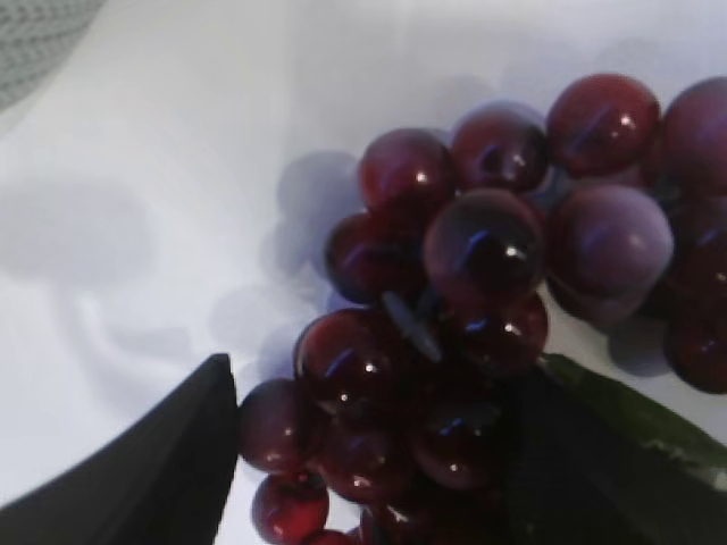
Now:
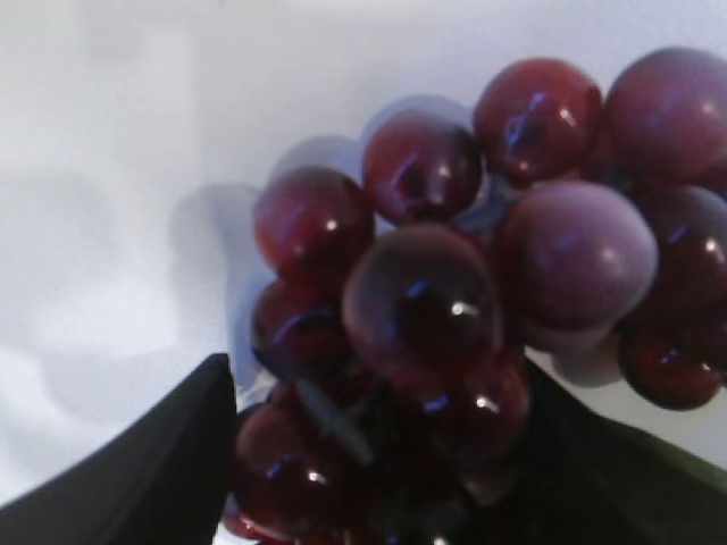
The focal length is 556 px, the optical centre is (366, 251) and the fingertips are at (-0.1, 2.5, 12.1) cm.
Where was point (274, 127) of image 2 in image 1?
[372, 114]
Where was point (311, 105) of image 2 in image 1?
[406, 100]
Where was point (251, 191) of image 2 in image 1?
[351, 160]
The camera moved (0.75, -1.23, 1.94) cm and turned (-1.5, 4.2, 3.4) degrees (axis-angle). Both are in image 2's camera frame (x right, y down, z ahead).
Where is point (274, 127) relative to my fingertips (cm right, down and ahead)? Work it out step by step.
Same point in image 1: (372, 114)
Lens distortion: small
With the camera's turn undone = (372, 114) rotated by (1.5, -4.2, -3.4) degrees = (322, 99)
Parallax in x = 322 - 274 = 48 px
Pixels from centre = 322 - 366 = -44 px
Depth = (focal length · move right - pixels from centre · move ahead) / parallax = (556 · 0.75 - (-44) · 1.94) / 48 = (417 - (-85.36)) / 48 = 502.36 / 48 = 10.5 cm
Right of the camera = (x - centre x) · depth / focal length = (274 - 366) · 10.5 / 556 = -1.7 cm
Down from the camera = (y - centre y) · depth / focal length = (127 - 251) · 10.5 / 556 = -2.3 cm
Offset = (right, down, depth) - fingertips = (-1.7, -2.3, 10.5) - (-0.1, 2.5, 12.1) = (-1.6, -4.8, -1.6) cm
Would closing now pinch that exact spot? no
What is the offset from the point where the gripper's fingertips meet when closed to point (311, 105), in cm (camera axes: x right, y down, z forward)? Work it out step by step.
Same point in image 1: (406, 100)
Lens distortion: small
With the camera's turn undone = (406, 100) rotated by (1.5, -4.2, -3.4) degrees = (356, 84)
Parallax in x = 356 - 311 = 45 px
Pixels from centre = 356 - 366 = -10 px
Depth = (focal length · move right - pixels from centre · move ahead) / parallax = (556 · 0.75 - (-10) · 1.94) / 45 = (417 - (-19.4)) / 45 = 436.4 / 45 = 9.7 cm
Right of the camera = (x - centre x) · depth / focal length = (311 - 366) · 9.7 / 556 = -1.0 cm
Down from the camera = (y - centre y) · depth / focal length = (105 - 251) · 9.7 / 556 = -2.5 cm
Offset = (right, down, depth) - fingertips = (-1.0, -2.5, 9.7) - (-0.1, 2.5, 12.1) = (-0.9, -5.0, -2.4) cm
Would closing now pinch that exact spot? no
